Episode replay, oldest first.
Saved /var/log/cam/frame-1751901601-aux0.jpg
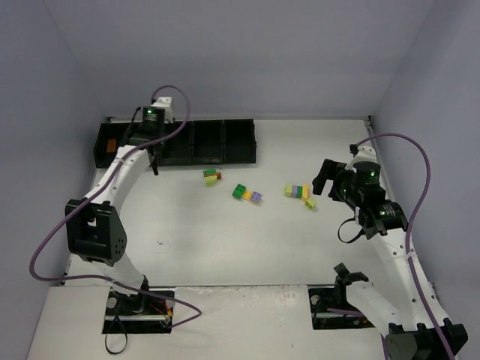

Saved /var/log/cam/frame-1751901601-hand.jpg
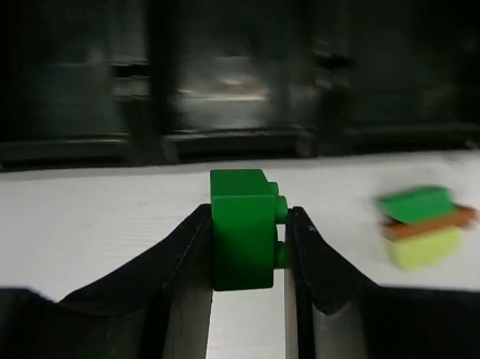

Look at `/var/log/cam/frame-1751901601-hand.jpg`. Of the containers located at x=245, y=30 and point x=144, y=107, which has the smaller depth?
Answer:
Point x=144, y=107.
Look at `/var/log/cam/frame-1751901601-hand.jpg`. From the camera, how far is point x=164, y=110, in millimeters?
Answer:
Roughly 304 millimeters.
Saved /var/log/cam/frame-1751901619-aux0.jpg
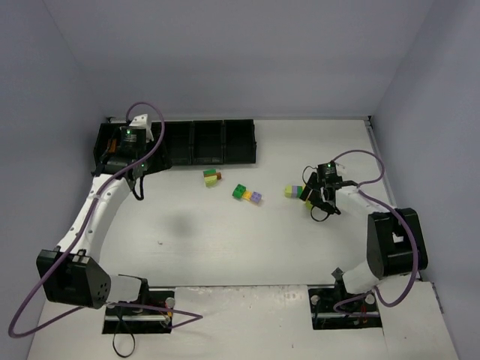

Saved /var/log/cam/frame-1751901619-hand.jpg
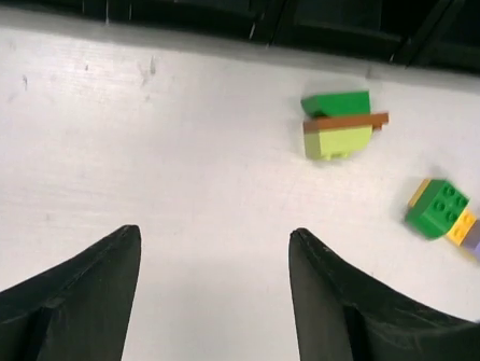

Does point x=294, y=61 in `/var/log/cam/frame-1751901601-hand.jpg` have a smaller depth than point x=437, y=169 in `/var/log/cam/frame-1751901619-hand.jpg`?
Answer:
Yes.
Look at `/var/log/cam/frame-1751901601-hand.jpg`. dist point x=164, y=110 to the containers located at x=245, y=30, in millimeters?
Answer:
Roughly 89 millimeters.
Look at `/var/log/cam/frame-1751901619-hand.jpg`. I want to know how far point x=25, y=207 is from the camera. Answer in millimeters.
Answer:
Roughly 315 millimeters.
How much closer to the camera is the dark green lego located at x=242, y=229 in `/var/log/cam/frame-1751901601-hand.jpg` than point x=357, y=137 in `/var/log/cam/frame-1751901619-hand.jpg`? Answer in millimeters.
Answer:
215 millimeters.
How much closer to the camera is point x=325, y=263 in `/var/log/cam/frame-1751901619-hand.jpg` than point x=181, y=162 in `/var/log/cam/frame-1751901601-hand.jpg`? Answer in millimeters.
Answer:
196 millimeters.
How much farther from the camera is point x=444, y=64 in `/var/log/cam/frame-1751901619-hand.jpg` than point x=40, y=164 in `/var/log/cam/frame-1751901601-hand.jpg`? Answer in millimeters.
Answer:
57 millimeters.
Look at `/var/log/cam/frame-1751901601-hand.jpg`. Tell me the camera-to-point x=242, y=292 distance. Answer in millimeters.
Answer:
Roughly 330 millimeters.
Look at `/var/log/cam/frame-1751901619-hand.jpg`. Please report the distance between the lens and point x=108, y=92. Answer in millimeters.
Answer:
Roughly 327 millimeters.
